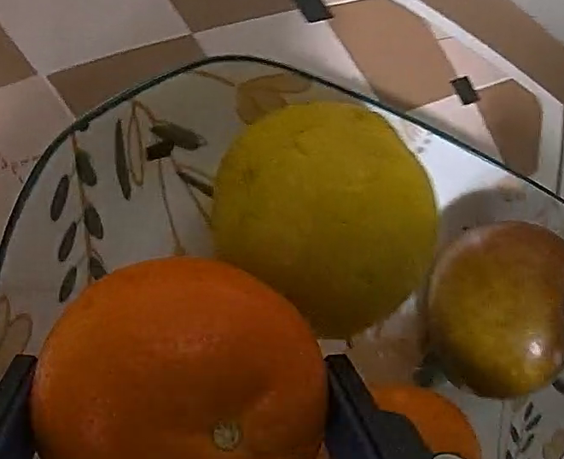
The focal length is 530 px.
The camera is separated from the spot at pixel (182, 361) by 81 mm.
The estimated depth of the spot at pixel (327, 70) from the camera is 185 mm.
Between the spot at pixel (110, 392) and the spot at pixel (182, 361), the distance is 13 mm.
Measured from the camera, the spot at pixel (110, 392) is 77 mm away.
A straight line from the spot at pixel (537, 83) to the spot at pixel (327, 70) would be 133 mm long.
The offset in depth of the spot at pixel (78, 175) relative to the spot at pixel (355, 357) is -59 mm.
